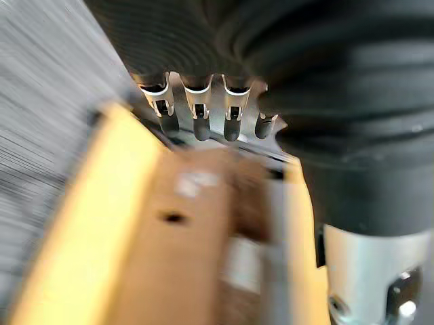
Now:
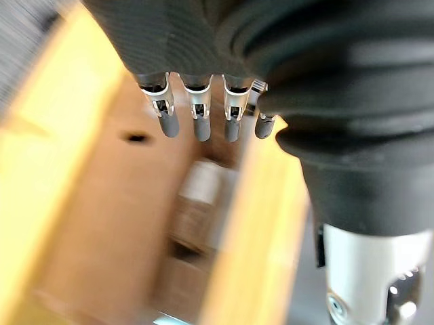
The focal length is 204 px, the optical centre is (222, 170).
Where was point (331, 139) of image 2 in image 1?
on the gripper
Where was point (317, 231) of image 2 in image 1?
on the gripper
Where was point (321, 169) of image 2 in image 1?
on the gripper
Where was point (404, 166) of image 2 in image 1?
on the gripper
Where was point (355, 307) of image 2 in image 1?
on the gripper
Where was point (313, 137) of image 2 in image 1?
on the gripper
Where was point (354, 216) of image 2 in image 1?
on the gripper
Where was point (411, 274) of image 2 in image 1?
on the gripper
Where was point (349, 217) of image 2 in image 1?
on the gripper
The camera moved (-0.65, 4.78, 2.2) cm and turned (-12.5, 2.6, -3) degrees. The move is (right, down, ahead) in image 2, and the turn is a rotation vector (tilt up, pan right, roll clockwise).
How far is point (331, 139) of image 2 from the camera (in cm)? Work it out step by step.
Same point in image 1: it moves with the camera, so can't triangulate
Estimated depth ≈ 5.2 cm
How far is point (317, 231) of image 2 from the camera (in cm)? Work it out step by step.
Same point in image 1: it moves with the camera, so can't triangulate
Estimated depth ≈ 6.7 cm
